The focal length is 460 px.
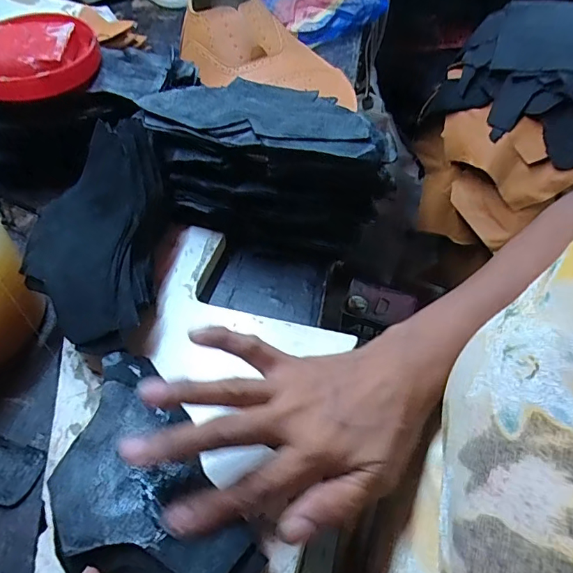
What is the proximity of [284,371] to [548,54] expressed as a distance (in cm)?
87.5

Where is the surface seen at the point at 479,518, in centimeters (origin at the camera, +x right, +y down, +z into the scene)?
(7.2, 8.7, 17.4)

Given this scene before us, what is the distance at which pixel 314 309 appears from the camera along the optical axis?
0.384 metres

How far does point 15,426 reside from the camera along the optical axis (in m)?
0.333

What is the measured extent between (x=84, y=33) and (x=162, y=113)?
16.1 centimetres

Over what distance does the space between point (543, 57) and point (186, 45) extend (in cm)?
65.5

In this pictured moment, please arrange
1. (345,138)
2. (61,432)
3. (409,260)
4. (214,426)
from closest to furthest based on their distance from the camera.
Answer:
(214,426) < (61,432) < (345,138) < (409,260)

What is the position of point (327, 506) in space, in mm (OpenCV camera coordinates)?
(20, 110, 233)

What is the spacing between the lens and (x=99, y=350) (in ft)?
1.040

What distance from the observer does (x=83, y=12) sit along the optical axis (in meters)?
0.689

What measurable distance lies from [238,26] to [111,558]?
1.829 ft

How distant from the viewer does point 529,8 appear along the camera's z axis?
0.893 m

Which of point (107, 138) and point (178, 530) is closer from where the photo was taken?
point (178, 530)

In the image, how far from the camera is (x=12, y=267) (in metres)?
0.341

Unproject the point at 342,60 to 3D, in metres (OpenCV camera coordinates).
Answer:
(0.077, -0.312, 0.641)

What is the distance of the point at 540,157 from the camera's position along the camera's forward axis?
0.848 m

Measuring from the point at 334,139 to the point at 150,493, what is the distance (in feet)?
0.869

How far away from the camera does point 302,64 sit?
1.937 feet

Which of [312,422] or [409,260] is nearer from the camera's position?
[312,422]

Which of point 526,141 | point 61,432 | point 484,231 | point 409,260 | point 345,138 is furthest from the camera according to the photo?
point 409,260

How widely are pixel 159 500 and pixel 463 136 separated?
891 millimetres

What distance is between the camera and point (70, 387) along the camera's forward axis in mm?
327

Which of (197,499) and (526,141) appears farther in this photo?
(526,141)
